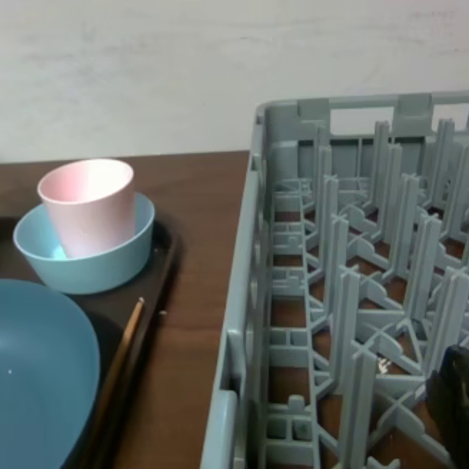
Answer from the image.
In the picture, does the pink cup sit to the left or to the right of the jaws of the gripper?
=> left
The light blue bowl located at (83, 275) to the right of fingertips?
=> No.
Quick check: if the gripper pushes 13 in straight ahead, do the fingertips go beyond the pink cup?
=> Yes.
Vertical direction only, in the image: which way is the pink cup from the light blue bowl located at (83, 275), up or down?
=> up
